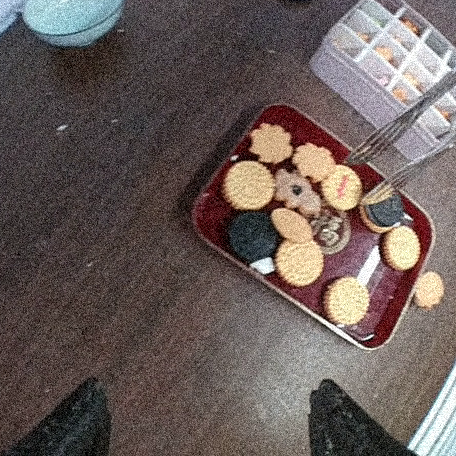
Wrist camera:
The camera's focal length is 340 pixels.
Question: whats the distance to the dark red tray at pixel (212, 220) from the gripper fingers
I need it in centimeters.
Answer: Approx. 23.1 centimetres

